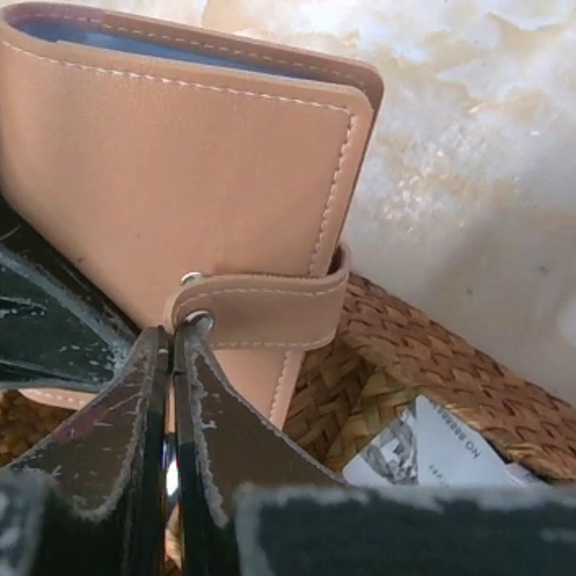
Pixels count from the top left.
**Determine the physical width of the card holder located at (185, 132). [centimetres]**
7.3

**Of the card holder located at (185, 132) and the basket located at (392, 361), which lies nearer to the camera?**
card holder

